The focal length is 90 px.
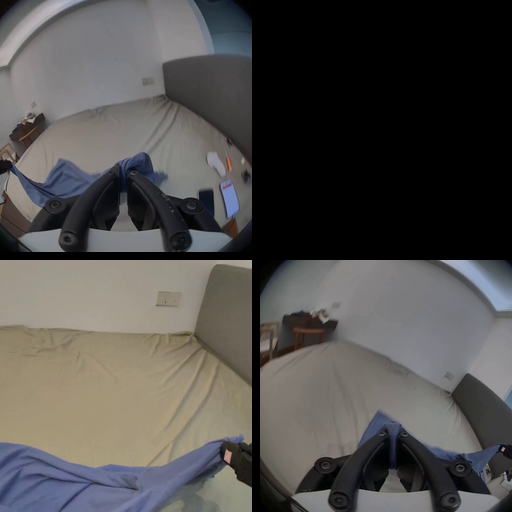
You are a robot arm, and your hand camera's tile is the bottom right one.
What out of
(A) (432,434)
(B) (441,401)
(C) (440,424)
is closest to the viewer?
(A) (432,434)

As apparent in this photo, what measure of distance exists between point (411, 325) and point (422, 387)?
868mm

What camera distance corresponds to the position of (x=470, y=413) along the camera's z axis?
0.843 metres

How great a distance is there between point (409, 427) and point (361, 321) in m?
1.460

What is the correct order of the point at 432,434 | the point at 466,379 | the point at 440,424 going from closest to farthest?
the point at 432,434
the point at 440,424
the point at 466,379

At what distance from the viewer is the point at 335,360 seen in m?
0.698

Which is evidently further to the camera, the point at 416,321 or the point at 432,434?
the point at 416,321

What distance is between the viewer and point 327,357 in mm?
675

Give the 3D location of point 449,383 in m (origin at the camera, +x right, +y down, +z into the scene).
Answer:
(1.080, -0.046, 1.363)

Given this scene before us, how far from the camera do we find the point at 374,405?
0.507 m

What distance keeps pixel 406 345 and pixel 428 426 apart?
3.601ft

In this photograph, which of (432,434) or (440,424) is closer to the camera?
(432,434)

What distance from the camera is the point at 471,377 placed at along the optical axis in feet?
3.381

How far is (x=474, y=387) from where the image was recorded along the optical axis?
92.6cm

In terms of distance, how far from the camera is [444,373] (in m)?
1.305

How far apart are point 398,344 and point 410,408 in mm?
986

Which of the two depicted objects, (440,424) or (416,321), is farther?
(416,321)

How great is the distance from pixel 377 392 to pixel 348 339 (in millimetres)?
1182

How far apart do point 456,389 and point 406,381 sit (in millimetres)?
1041

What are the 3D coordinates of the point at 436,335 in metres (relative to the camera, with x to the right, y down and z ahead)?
(0.707, -0.731, 1.077)

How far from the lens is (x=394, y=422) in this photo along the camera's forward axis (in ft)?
1.512

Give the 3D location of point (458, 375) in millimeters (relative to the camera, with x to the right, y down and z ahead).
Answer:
(1230, -185, 1264)

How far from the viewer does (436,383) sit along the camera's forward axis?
1409mm
